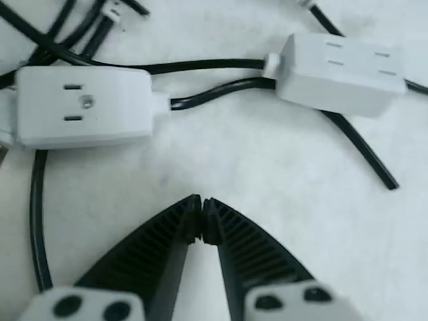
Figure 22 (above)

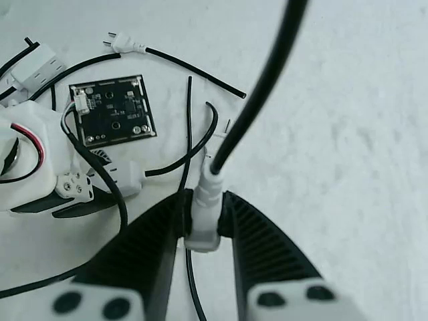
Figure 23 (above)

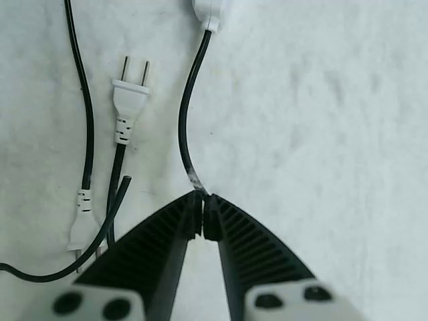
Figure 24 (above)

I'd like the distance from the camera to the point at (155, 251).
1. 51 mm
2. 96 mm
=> 2.
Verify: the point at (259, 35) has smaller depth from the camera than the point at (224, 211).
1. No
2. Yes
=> 1.
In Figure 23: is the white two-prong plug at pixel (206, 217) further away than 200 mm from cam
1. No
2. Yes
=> 1.
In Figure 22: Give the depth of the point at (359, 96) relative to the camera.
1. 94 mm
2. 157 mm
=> 2.
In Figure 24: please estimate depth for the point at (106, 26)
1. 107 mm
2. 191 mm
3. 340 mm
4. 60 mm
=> 2.
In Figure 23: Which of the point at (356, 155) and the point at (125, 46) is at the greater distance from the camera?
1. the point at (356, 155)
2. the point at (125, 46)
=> 2.
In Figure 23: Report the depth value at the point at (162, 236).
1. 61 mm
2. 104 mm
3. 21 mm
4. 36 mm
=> 2.
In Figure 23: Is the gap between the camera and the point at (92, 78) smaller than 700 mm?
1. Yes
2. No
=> 1.
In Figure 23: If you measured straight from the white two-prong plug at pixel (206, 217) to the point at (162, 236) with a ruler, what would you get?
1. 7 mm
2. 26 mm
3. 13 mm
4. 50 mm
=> 2.
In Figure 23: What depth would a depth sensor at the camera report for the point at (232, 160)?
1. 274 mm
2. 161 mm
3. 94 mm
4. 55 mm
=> 1.
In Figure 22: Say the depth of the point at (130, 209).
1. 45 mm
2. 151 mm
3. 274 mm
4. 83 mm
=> 2.
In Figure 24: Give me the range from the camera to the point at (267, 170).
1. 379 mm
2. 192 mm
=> 2.
